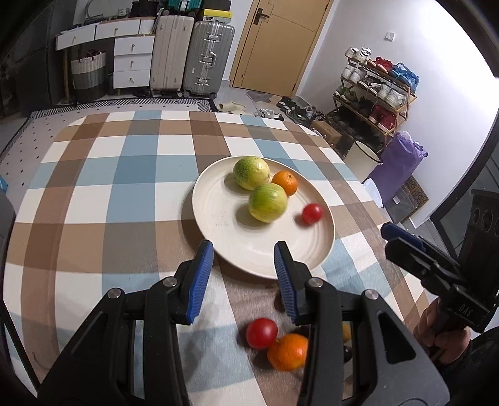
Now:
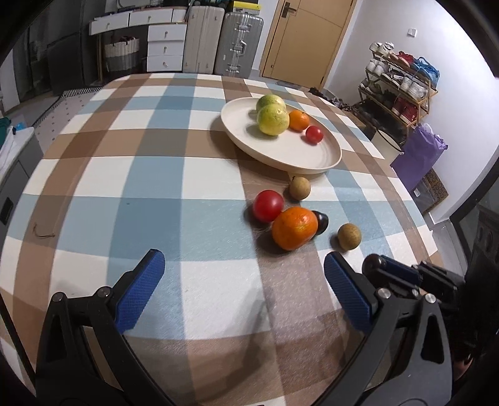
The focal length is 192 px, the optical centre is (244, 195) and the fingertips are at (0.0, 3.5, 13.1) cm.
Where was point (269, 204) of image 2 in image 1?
[263, 333]
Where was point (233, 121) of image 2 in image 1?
[208, 199]
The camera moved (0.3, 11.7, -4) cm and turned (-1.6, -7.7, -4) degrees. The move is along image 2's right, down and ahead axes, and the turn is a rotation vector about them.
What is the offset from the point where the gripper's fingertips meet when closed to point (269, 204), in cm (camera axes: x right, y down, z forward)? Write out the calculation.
Same point in image 1: (263, 333)
Lens distortion: too large to triangulate
Estimated depth ≈ 17.7 cm
Right of the camera = (x - centre x) × depth / focal length = (269 - 244) × 17.7 / 192 = 2.3 cm
Down from the camera = (y - centre y) × depth / focal length = (204 - 195) × 17.7 / 192 = 0.8 cm
From the fingertips = (right, down, depth) - fingertips = (2.3, 0.8, 17.7) - (0.0, 3.5, 13.1) = (2.3, -2.7, 4.6) cm
Between the fingers? no
